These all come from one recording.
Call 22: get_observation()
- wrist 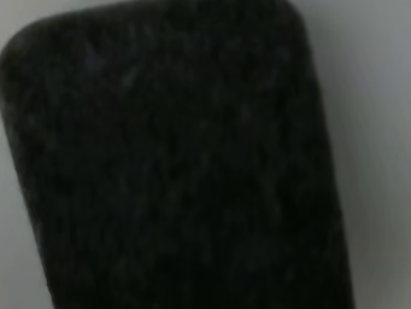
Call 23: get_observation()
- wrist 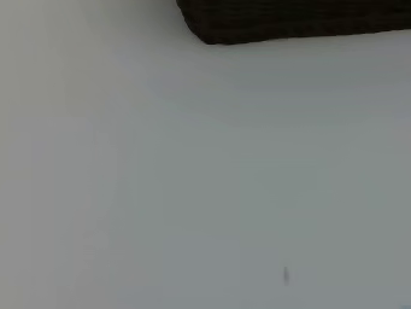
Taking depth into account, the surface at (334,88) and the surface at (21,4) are 23.8 centimeters apart.
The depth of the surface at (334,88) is 49.2 centimeters.
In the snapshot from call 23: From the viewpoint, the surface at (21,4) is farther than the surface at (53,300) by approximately 16.1 centimeters.
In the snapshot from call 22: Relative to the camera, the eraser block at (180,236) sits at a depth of 11.1 centimeters.
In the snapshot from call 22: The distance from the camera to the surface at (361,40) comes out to 12.3 centimeters.
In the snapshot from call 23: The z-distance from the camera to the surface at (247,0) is 46.9 centimeters.
